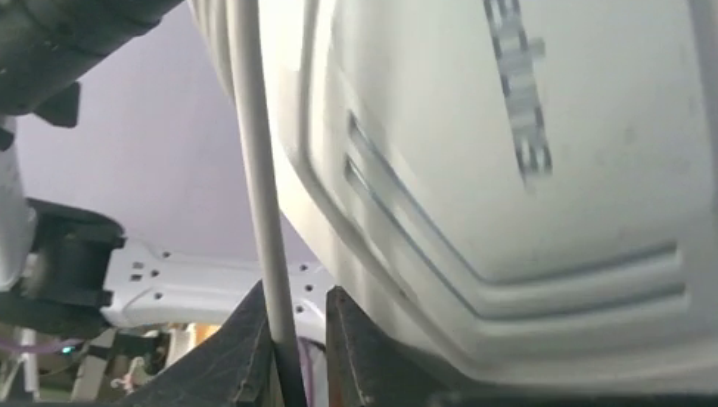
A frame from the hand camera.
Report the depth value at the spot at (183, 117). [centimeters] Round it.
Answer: 73
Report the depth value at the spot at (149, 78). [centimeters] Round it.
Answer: 69
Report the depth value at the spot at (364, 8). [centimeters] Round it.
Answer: 11
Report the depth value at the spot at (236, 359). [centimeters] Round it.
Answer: 9
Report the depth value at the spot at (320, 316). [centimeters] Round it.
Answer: 49
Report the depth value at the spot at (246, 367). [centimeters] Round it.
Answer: 9
